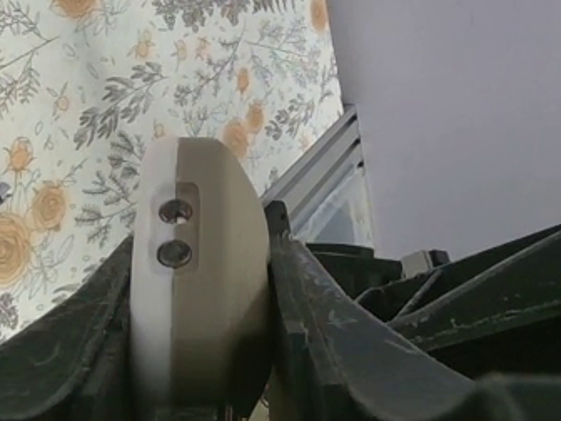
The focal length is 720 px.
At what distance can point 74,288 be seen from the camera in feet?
1.491

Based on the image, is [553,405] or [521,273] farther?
[521,273]

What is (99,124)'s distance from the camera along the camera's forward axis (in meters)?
0.466

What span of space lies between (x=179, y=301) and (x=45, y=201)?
351 mm

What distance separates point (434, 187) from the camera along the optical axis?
85.5 cm

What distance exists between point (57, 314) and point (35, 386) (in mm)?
27

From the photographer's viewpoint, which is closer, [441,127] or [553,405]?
[553,405]

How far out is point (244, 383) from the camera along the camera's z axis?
0.111 m

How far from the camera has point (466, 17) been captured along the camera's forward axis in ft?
2.429

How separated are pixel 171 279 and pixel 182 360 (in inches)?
0.45

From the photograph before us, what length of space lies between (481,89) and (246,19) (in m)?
0.287

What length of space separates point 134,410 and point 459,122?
29.23 inches

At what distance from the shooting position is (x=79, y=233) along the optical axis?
17.92 inches

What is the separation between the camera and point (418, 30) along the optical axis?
0.770m

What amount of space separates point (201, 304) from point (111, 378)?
2.3cm

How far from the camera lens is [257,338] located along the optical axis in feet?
0.366

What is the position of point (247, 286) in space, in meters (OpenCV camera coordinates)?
(-0.005, 0.011, 0.109)

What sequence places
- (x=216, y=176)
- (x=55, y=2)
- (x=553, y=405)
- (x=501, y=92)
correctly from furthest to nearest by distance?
(x=501, y=92)
(x=55, y=2)
(x=216, y=176)
(x=553, y=405)

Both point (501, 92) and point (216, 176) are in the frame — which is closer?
point (216, 176)

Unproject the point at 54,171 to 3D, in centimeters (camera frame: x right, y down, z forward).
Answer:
(-14.0, -2.4, 43.3)

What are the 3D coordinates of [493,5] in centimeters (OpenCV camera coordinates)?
(21.2, -20.6, 72.3)

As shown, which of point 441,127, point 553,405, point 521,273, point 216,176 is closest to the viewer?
point 553,405

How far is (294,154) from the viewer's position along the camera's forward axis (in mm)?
720
